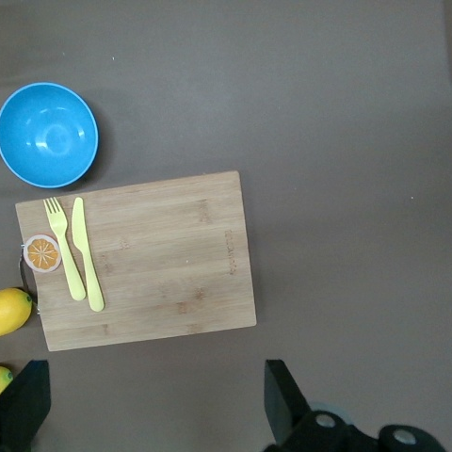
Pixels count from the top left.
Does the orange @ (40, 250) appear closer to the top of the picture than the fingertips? Yes.
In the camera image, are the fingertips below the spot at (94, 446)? No.
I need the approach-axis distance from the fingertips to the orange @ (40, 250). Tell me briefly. Around 379 millimeters forward.
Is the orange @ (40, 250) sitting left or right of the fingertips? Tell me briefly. Looks like left.
